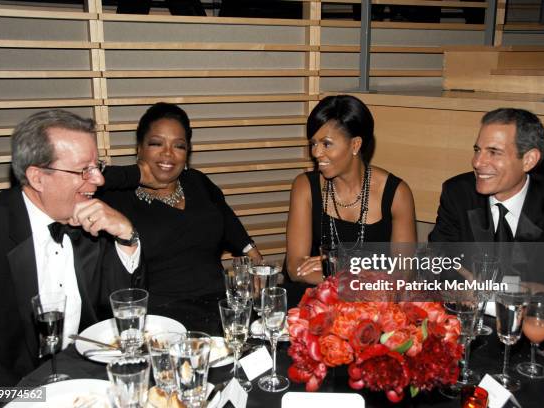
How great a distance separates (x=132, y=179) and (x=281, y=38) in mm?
2116

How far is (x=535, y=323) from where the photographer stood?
1467mm

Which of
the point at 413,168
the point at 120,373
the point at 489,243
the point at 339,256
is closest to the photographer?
the point at 120,373

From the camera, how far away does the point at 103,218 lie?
202cm

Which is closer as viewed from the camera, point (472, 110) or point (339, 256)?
point (339, 256)

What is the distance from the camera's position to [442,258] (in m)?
2.12

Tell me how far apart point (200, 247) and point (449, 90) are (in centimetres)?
221

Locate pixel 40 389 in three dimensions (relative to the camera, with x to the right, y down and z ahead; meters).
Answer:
(-0.59, 0.47, 1.38)

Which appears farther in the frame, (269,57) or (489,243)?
(269,57)

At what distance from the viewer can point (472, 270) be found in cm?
180

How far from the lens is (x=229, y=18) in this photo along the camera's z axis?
385cm

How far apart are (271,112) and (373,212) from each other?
1713 millimetres

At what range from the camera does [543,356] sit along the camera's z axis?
1600mm

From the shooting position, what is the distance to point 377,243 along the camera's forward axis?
282 cm

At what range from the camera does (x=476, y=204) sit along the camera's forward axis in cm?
248

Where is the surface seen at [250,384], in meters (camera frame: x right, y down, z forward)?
(-0.06, 0.49, 1.47)

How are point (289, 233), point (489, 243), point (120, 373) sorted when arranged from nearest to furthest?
point (120, 373)
point (489, 243)
point (289, 233)

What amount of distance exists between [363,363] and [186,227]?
63.7 inches

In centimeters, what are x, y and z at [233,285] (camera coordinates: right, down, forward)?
(-12, 26, 174)

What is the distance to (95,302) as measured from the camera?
207cm

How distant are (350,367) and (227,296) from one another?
0.73 meters

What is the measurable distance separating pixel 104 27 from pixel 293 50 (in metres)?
1.34

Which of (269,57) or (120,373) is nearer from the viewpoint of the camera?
(120,373)
